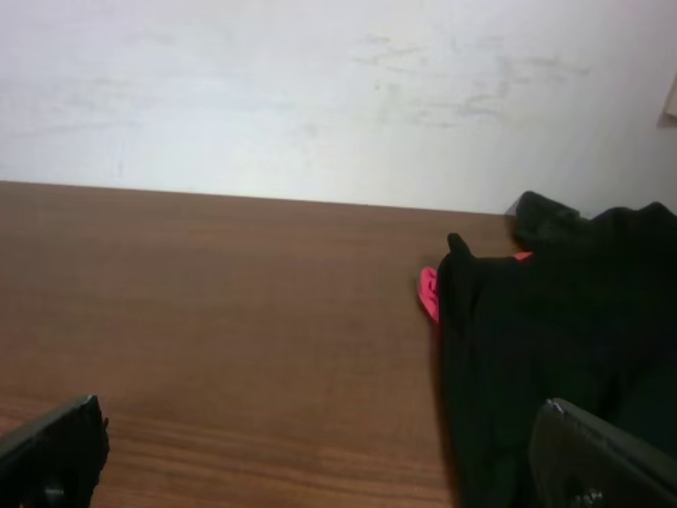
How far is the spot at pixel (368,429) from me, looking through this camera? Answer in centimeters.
30.5 cm

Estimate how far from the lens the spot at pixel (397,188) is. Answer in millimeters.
619 mm

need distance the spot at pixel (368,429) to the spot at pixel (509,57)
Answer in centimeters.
45.1 cm

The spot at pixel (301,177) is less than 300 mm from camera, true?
no

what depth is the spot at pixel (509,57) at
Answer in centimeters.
53.5 cm

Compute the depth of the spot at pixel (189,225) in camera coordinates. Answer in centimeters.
55.3 cm

